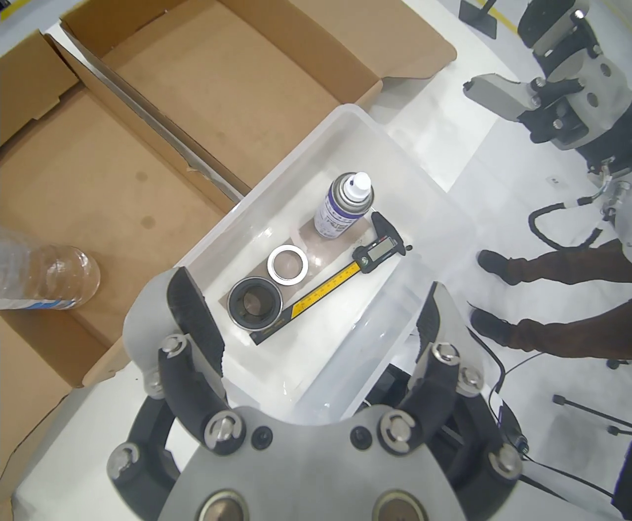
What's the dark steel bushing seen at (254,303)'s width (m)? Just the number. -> 0.050
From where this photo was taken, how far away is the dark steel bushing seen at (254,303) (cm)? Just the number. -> 24.3
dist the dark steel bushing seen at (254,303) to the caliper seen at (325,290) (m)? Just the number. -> 0.093
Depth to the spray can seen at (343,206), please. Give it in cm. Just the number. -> 21.9
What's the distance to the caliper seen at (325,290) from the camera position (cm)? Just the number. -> 29.7
